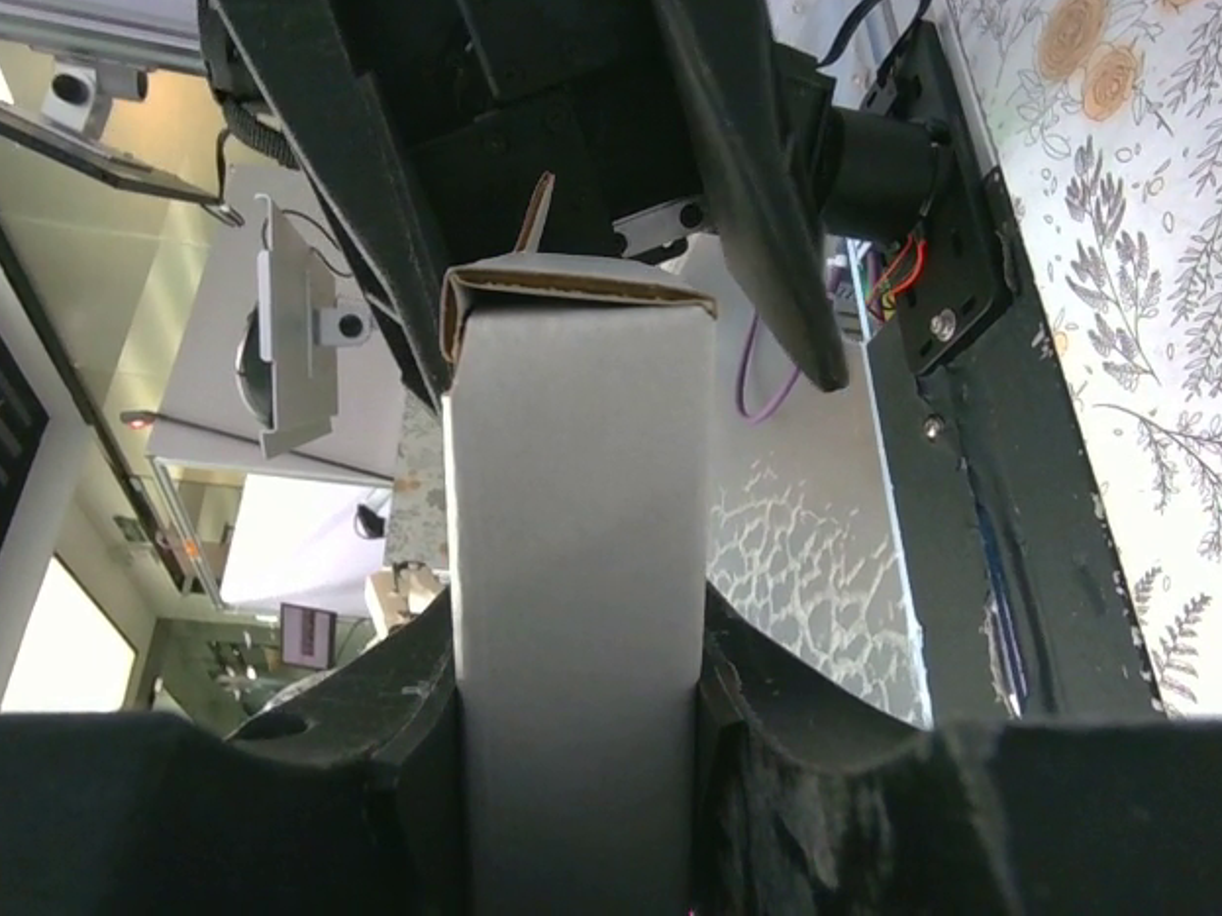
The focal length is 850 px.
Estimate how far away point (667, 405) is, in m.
0.080
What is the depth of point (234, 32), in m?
0.157
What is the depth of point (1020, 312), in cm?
37.0
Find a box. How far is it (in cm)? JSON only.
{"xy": [579, 336], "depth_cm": 7.8}
